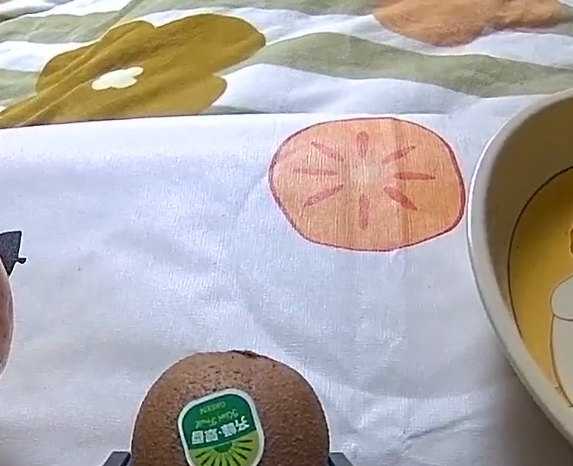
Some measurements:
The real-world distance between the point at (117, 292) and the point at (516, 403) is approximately 14.9 centimetres.
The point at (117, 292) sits 23.8 centimetres from the camera.
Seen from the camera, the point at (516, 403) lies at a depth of 19.9 centimetres.
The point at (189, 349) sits 22.0 centimetres from the camera.
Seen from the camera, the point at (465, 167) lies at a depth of 27.4 centimetres.
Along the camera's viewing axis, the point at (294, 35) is 67.6 centimetres out.
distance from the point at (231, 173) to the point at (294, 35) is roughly 44.1 centimetres
